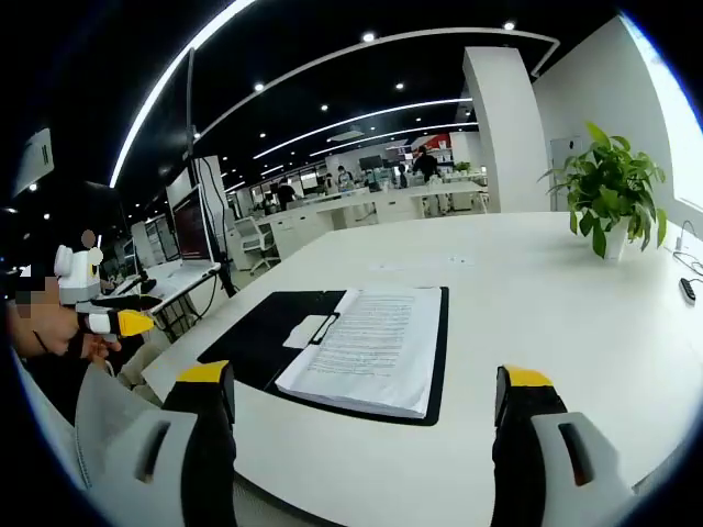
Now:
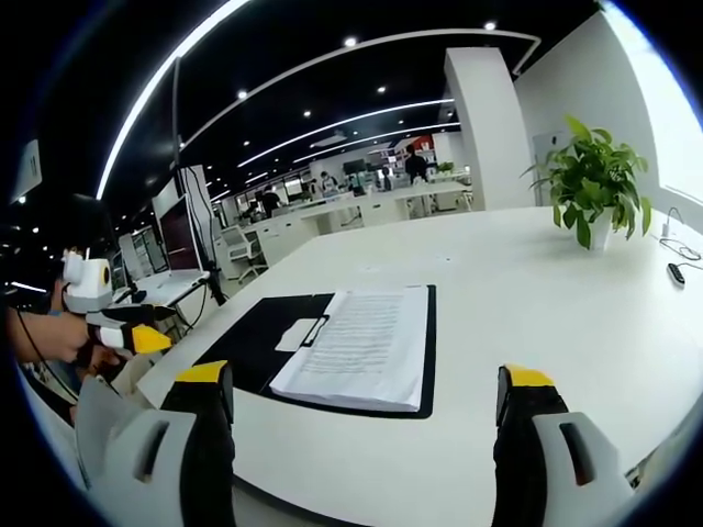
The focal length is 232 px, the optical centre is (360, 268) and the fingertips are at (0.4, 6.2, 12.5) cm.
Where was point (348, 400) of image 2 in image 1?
[354, 402]
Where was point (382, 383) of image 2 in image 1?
[390, 387]
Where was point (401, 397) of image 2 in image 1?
[408, 402]
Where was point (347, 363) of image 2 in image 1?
[355, 364]
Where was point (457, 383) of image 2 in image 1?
[465, 390]
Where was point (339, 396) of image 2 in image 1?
[346, 398]
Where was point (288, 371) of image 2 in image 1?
[294, 369]
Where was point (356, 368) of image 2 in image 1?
[364, 369]
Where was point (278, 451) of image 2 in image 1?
[280, 450]
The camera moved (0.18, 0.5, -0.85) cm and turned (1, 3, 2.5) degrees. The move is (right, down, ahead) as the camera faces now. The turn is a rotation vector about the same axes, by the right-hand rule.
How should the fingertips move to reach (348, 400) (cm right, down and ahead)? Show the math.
Same point in image 1: (354, 402)
Lens distortion: too large to triangulate
Depth by eye: about 25.4 cm
Right of the camera: about -1.5 cm
Down from the camera: about 16.4 cm
Offset = (right, down, depth) - fingertips = (-1.5, 16.4, 25.4) - (0.4, 6.2, 12.5) = (-1.9, 10.2, 12.9) cm
Is that point where the fingertips would close? no
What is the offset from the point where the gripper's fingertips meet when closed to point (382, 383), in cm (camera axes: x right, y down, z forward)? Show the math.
Same point in image 1: (390, 387)
Lens distortion: small
Corrected for the turn = (390, 387) rotated by (-1, -3, -2.5) degrees = (383, 390)
Disparity in y = 390 - 383 = 7 px, too small to triangulate
Depth by eye: about 26.7 cm
Right of the camera: about 2.8 cm
Down from the camera: about 14.6 cm
Offset = (right, down, depth) - fingertips = (2.8, 14.6, 26.7) - (0.4, 6.2, 12.5) = (2.4, 8.4, 14.2) cm
Is that point where the fingertips would close? no
